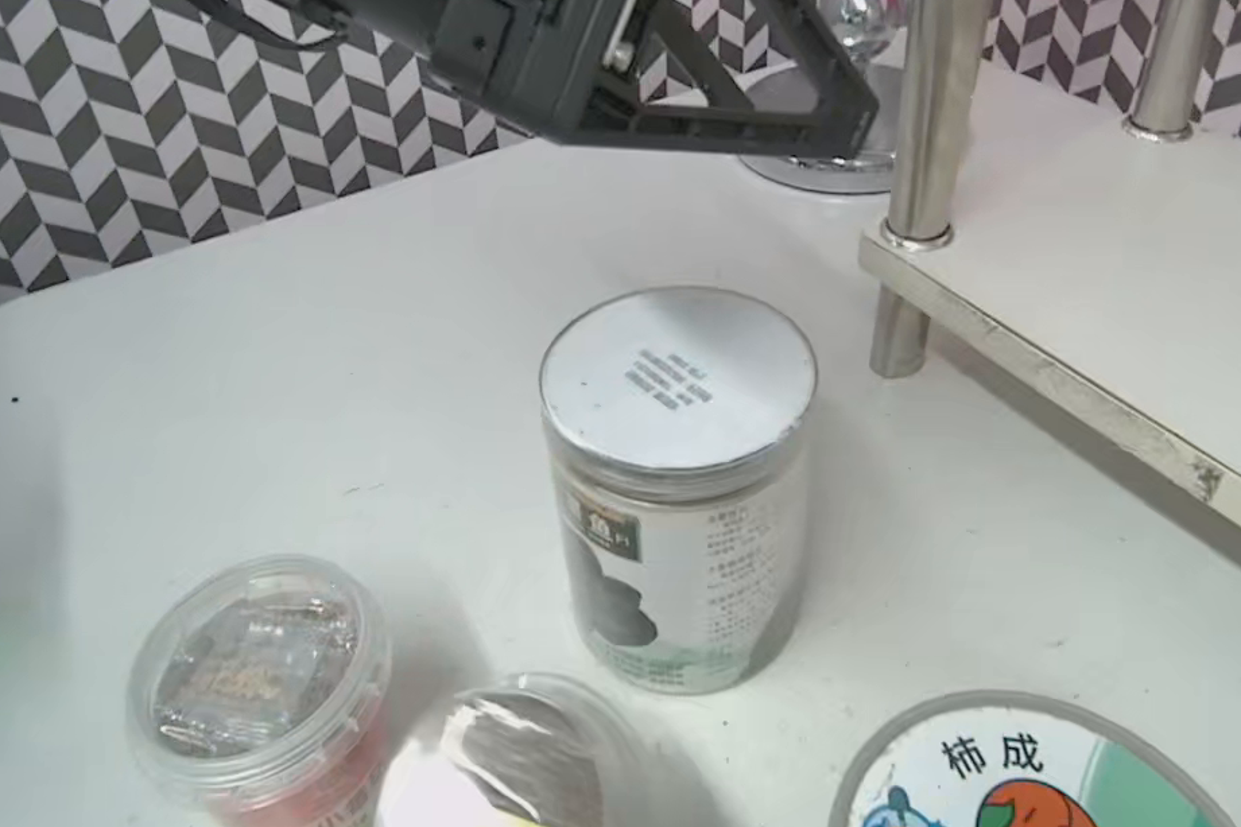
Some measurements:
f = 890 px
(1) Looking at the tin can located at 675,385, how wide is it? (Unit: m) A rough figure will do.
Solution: 0.07 m wide.
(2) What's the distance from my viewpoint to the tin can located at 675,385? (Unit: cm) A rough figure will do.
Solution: That's 26 cm.
